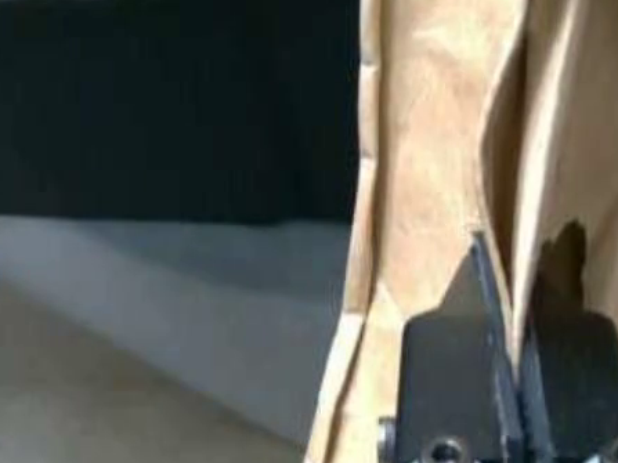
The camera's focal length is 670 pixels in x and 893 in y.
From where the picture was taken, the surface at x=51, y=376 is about 27.3 inches away.
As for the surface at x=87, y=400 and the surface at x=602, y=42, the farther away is the surface at x=87, y=400.
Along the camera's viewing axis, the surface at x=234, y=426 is 23.2 inches out.
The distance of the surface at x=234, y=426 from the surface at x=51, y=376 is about 8.1 inches.
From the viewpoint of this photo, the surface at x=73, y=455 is 24.9 inches away.
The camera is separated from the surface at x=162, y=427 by 24.2 inches.
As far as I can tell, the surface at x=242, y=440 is 22.9 inches from the camera.
